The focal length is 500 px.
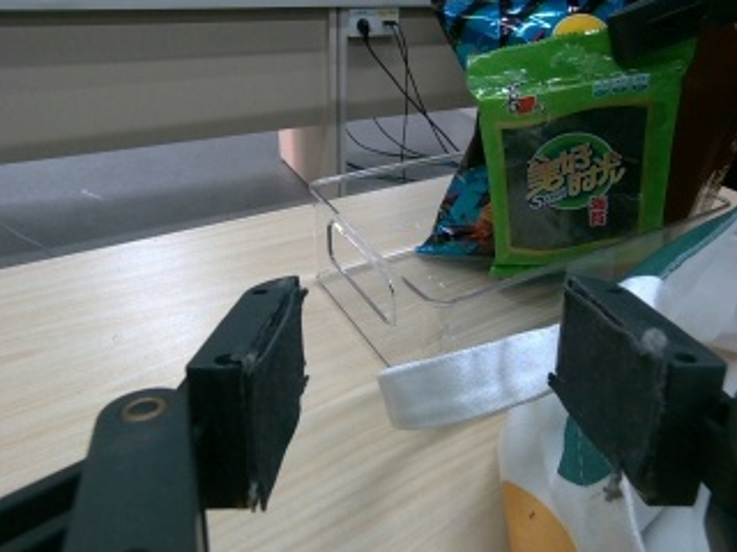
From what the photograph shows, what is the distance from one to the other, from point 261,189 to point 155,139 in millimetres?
579

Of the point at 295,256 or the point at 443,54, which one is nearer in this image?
the point at 295,256

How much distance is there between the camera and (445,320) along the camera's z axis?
0.796 feet

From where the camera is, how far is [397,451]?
10.21 inches

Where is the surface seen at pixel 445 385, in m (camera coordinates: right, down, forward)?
(0.028, 0.039, 0.179)

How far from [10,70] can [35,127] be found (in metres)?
0.139

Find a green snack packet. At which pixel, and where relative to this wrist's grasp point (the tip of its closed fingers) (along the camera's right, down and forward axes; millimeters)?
[572, 162], offset (110, -77, 187)

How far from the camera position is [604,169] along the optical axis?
29.9 centimetres

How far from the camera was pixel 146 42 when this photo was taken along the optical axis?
131.0 centimetres

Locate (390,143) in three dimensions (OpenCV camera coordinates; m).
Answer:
(0.089, -0.525, 1.982)

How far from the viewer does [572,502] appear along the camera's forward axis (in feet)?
0.460

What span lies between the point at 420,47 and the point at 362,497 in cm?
165.2

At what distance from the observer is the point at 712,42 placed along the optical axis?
0.888 ft

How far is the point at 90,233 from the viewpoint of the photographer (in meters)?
1.673

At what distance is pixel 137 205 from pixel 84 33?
70.1 centimetres

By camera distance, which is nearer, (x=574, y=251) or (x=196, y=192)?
(x=574, y=251)

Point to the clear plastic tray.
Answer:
[362, 281]

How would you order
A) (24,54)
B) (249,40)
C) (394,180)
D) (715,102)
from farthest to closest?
1. (249,40)
2. (24,54)
3. (394,180)
4. (715,102)

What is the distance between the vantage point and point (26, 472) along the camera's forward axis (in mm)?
246
